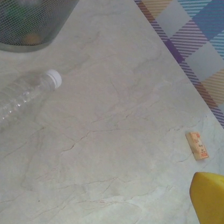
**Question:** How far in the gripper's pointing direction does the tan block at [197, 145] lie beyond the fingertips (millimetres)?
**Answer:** about 300 millimetres

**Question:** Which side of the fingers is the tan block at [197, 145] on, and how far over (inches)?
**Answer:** 9.8 inches right

